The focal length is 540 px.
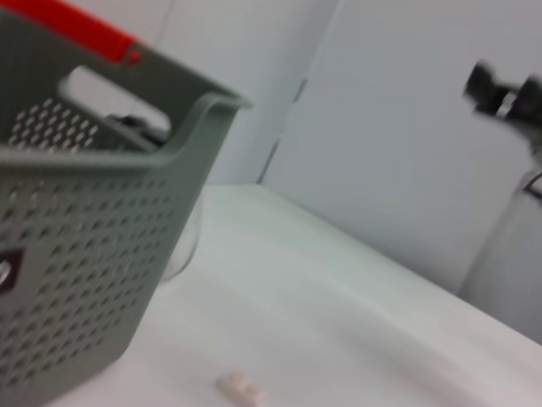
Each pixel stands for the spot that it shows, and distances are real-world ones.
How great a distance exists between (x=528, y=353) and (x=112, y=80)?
65.1 centimetres

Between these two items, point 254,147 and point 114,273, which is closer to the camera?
point 114,273

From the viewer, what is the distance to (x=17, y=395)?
27.2cm

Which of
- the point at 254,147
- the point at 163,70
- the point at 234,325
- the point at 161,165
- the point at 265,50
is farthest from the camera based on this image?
the point at 254,147

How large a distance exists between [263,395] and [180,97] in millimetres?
225

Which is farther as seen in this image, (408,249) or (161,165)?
(408,249)

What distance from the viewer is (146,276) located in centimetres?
33.1

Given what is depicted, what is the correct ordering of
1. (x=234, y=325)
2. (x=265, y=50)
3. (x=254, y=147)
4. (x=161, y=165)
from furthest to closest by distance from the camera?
1. (x=254, y=147)
2. (x=265, y=50)
3. (x=234, y=325)
4. (x=161, y=165)

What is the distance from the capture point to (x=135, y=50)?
0.400m

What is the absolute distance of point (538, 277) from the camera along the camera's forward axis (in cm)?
83.4

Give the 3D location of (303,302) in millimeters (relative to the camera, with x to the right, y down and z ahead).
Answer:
(36, 109, 595)

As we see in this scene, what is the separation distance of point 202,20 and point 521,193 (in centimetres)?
53.8

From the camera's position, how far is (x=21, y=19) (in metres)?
0.427

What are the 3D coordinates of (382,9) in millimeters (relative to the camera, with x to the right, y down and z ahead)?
(183, -320, 897)

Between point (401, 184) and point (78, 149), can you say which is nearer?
point (78, 149)

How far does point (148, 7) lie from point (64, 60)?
18.6 centimetres

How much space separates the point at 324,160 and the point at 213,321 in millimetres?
532

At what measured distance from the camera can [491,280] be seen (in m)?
0.860

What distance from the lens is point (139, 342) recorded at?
40.5 cm

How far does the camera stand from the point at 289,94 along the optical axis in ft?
3.067

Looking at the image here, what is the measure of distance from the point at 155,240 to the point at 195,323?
0.552ft

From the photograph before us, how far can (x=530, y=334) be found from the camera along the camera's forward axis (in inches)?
33.22

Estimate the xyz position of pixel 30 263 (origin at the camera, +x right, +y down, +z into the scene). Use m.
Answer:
(-0.104, 0.026, 0.234)
